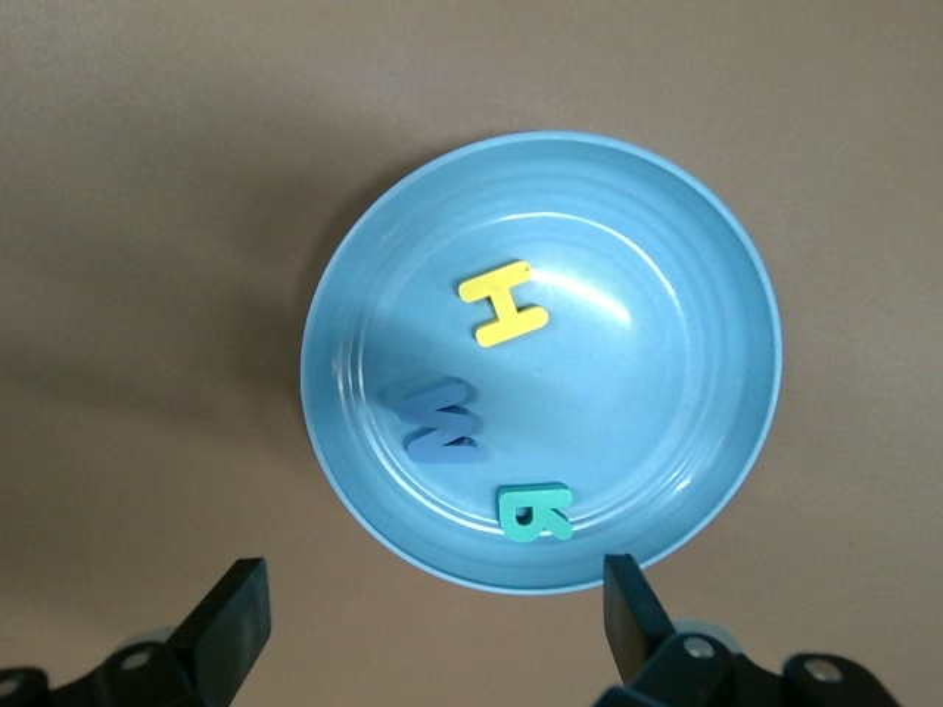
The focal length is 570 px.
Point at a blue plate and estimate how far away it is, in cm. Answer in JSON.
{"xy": [548, 441], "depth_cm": 26.0}
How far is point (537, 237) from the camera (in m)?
0.237
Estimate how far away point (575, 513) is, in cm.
26.7
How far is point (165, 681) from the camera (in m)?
0.096
